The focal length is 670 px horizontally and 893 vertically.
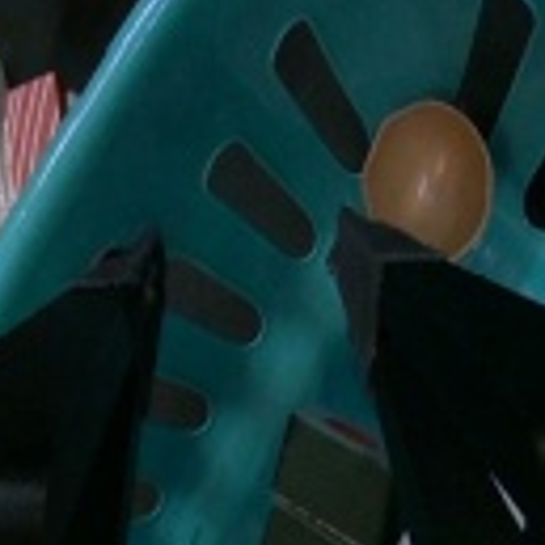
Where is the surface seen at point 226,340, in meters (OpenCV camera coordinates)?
(-0.015, 0.016, 0.219)

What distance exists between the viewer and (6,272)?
13.4 centimetres

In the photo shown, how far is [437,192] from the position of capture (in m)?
0.183

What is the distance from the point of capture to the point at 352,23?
170mm

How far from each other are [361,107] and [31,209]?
10.3cm

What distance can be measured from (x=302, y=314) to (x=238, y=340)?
2.4 cm

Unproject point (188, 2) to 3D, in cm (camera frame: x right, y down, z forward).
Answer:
(-1.7, -4.1, 13.0)

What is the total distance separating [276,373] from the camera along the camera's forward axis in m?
0.234

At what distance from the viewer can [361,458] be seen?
0.196m

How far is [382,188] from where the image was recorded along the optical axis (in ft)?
0.625

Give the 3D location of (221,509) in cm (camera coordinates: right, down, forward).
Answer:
(-1.8, 6.2, 24.1)

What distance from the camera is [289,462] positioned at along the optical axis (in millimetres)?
200

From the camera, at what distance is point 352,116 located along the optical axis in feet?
0.654

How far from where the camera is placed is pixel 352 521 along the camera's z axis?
0.195 metres
